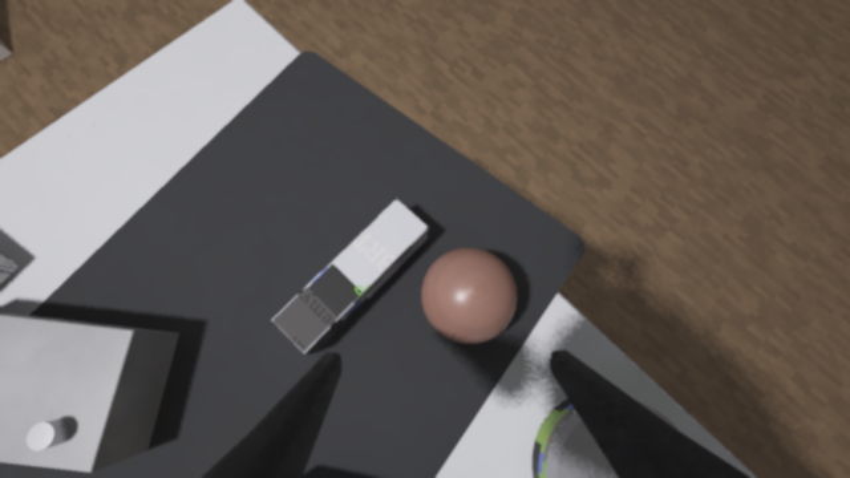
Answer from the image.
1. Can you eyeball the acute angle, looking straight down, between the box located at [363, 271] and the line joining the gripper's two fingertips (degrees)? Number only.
46
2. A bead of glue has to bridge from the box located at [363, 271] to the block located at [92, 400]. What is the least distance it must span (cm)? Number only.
6.7
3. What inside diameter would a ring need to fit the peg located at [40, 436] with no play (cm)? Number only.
1.2
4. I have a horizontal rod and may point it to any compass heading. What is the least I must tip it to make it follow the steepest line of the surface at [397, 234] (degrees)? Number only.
0
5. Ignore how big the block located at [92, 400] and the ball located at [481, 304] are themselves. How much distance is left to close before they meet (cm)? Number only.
15.5
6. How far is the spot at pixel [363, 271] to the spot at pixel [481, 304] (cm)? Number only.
7.5
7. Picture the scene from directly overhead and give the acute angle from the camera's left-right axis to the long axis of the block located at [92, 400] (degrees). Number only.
6
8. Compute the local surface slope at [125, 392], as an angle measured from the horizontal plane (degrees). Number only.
90
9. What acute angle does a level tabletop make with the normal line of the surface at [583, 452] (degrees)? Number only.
90
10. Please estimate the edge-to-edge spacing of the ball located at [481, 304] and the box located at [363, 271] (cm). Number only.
1.8
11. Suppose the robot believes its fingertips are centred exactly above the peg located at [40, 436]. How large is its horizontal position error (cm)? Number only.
19.3
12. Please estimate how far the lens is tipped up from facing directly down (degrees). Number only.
15
